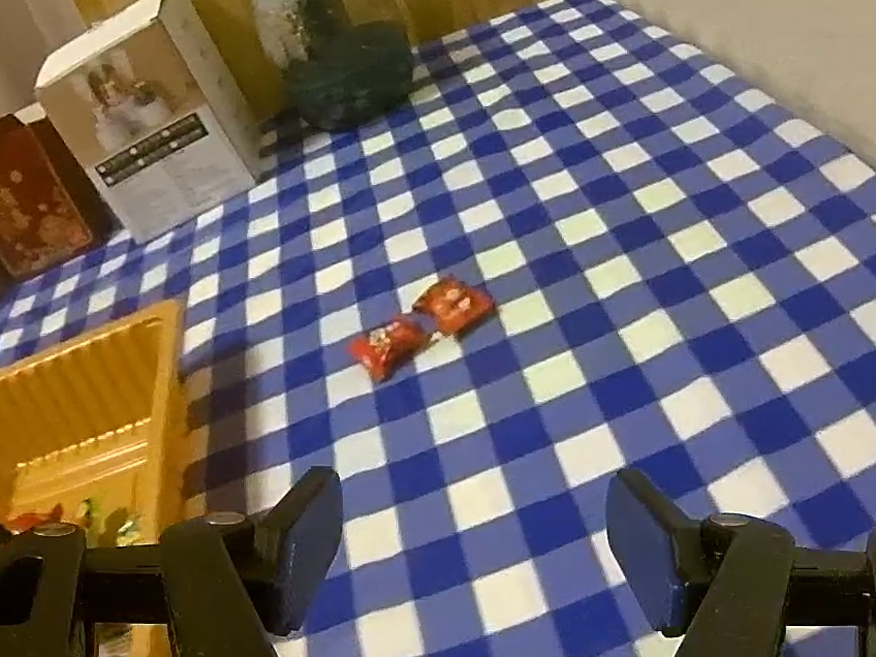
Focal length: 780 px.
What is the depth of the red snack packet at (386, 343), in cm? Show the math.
Physical size ≈ 3.8 cm
Edges: (363, 365), (412, 322)
Apparent size = √((412 − 363)² + (365 − 322)²) = 65 px
Distance from the camera = focal length × physical size / apparent size = 780 × 3.8 / 65 = 45.6 cm
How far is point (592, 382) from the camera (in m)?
0.392
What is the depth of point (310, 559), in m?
0.107
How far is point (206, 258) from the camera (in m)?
0.621
